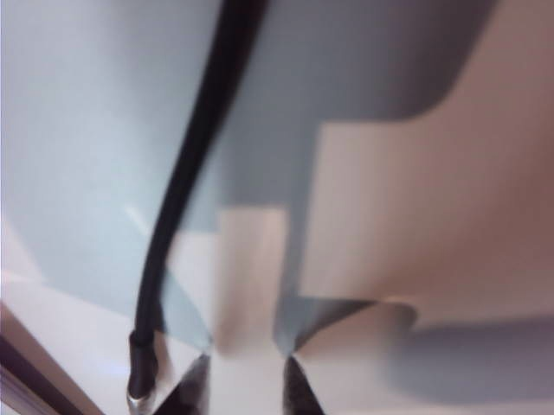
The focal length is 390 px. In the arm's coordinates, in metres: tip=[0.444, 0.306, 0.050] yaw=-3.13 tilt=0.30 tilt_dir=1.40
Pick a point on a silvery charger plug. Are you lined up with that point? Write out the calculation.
Silvery charger plug: pixel (141, 380)
Going straight down, the gripper lands at: (248, 335)
Offset right in the image ≈ -0.030 m
Offset up in the image ≈ -0.021 m
Image right, in the arm's axes = (cos(yaw), sin(yaw)) = (cos(-3.13), sin(-3.13)) = (-1.000, -0.012)
Image up, in the arm's axes = (-sin(yaw), cos(yaw)) = (0.012, -1.000)
Move = offset right × image right + offset up × image up = -0.030 × (-1.000, -0.012) + (-0.021) × (0.012, -1.000) = (0.030, 0.021) m
New position = tip + move = (0.444, 0.306) + (0.030, 0.021) = (0.474, 0.327) m
Distance to move = √(0.030² + 0.021²) = 0.037 m
Lined up (within 0.02 m)? 0.037 ≥ 0.02, so no
